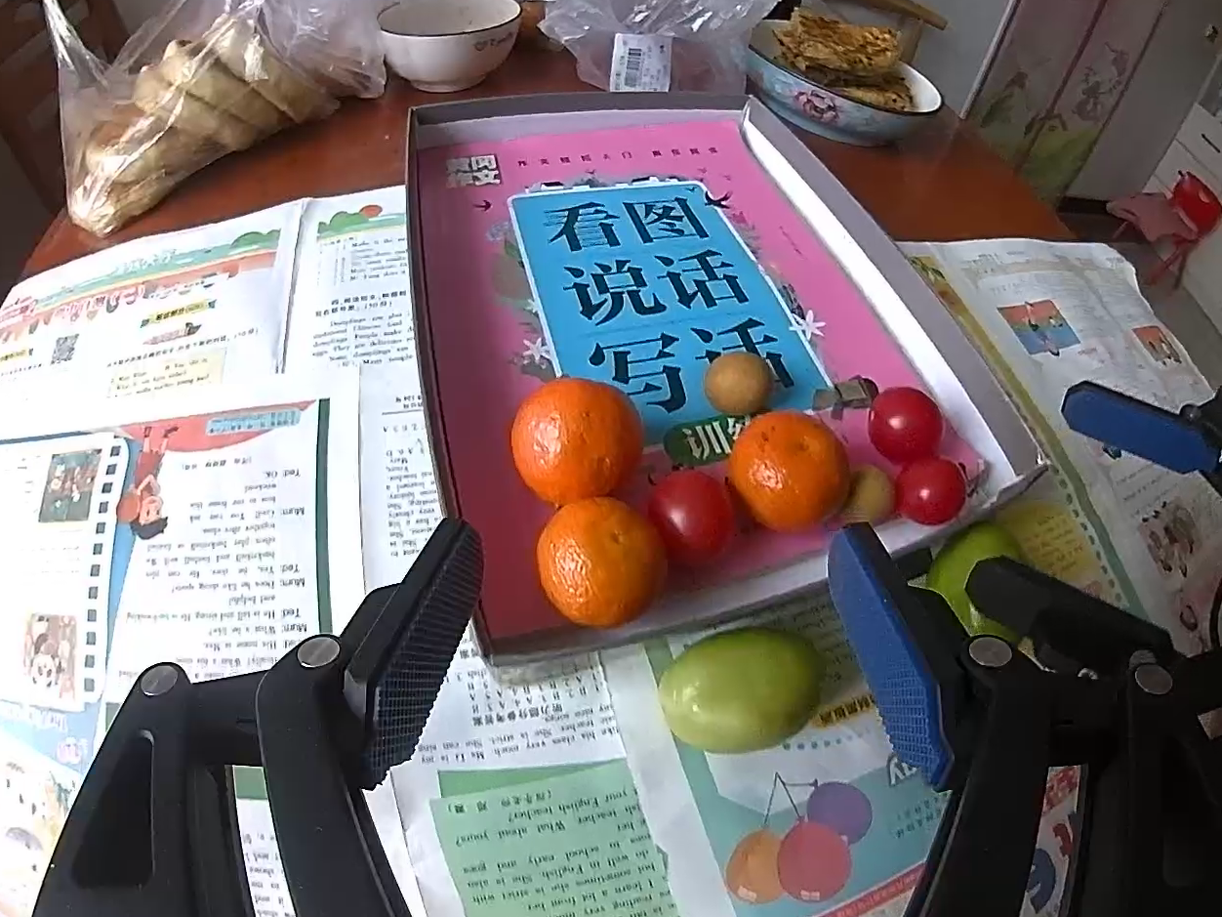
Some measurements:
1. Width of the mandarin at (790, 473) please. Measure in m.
0.038 m
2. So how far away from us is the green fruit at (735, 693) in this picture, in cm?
14.9 cm
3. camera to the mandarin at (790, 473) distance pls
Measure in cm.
19.0 cm
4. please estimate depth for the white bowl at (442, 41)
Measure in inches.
13.7 in
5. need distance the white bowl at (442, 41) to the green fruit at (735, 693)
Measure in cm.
41.0 cm
